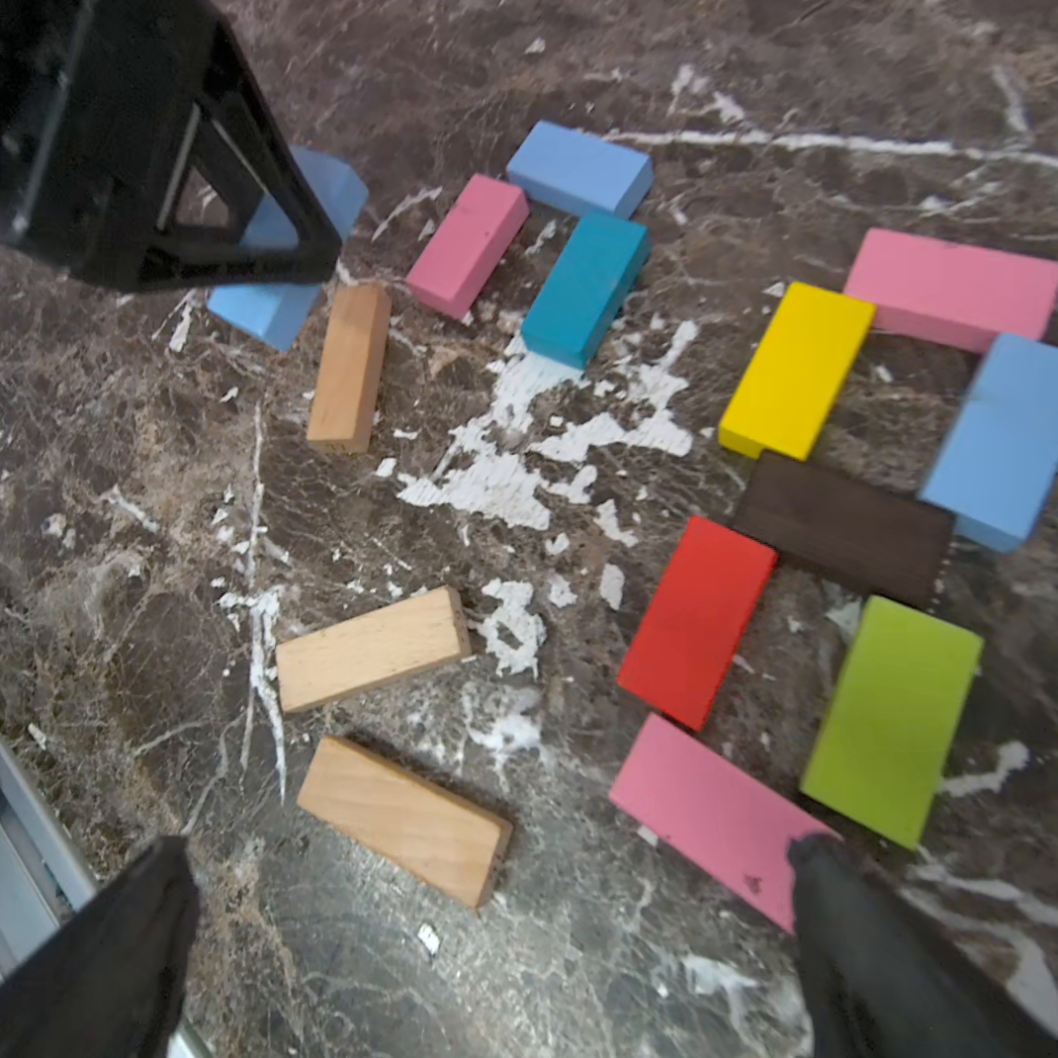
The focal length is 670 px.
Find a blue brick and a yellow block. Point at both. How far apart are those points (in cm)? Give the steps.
Blue brick: at (1001, 459), depth ≈ 20.5 cm
Yellow block: at (809, 348), depth ≈ 23.5 cm
Gap across the image ≈ 5.9 cm
Depth gap = 23.5 − 20.5 = 3.0 cm
Total distance = √(gap across the image² + depth gap²) = √(5.9² + 3.0²) = 6.6 cm
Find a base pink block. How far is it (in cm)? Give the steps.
Location: (453, 269)
Edges: (430, 305), (508, 184)
Size in pixels = √((508 − 430)² + (305 − 184)²) = 144 px
Real size ≈ 6.5 cm
Distance = focal length × real size ÷ size in pixels = 670 × 6.5 ÷ 144 = 30.2 cm
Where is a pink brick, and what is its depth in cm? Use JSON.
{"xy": [954, 294], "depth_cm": 22.6}
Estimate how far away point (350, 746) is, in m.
0.243
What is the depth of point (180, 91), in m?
0.141
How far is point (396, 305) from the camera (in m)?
0.322
